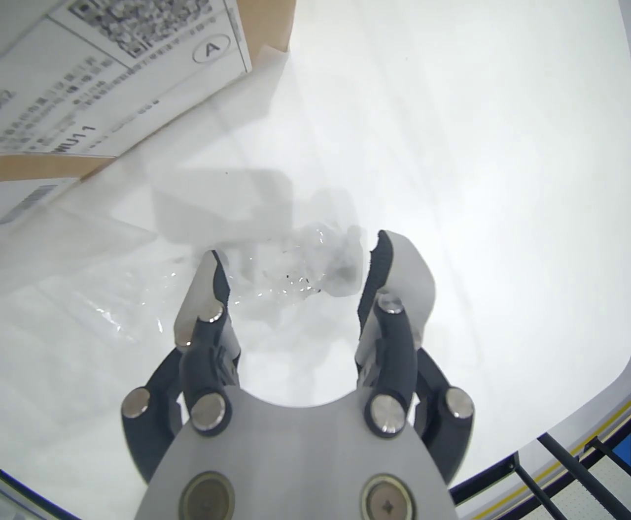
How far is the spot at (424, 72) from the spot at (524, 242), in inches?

It's about 4.8 in.

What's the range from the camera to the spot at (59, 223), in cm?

About 11.2 cm from the camera.

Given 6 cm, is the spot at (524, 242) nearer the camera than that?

Nope

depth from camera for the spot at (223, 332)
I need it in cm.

Roughly 8.1 cm from the viewpoint.

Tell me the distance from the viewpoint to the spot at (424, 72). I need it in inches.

About 4.2 in.

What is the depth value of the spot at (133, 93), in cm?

6.7 cm from the camera.

